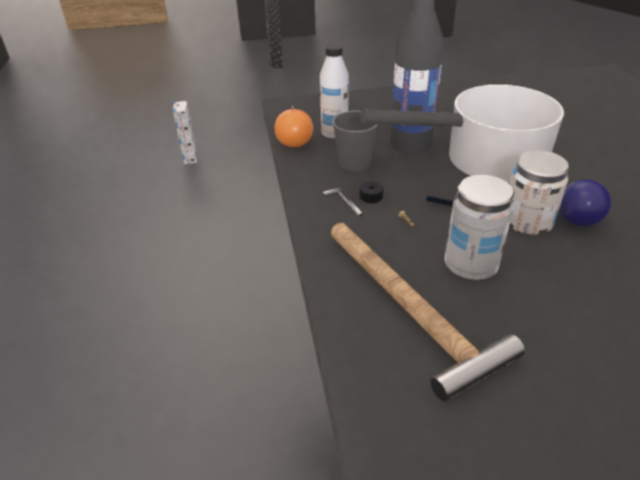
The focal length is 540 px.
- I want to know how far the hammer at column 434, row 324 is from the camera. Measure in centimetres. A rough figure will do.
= 61
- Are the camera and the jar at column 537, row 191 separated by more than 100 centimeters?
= No
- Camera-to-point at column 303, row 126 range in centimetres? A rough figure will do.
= 94
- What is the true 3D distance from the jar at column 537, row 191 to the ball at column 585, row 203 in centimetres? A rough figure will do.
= 8
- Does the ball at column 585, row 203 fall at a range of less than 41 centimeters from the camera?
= No
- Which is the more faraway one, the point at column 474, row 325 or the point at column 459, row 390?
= point at column 474, row 325
